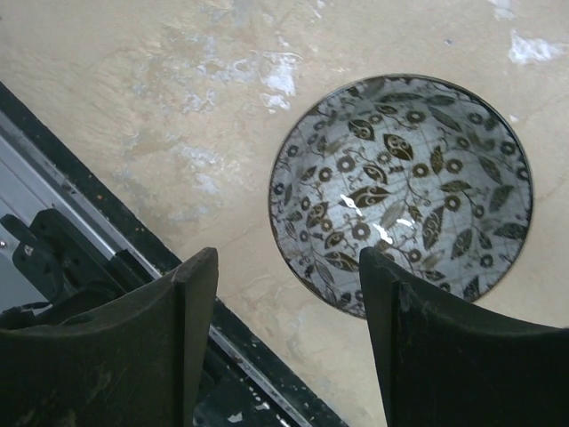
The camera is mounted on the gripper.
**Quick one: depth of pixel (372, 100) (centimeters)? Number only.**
16.5

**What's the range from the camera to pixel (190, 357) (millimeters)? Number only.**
109

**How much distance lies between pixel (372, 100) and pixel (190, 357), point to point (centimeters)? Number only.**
13.4

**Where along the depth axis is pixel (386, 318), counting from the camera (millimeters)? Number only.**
109

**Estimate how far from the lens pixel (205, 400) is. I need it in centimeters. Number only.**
28.9

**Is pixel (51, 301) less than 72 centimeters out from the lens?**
Yes.

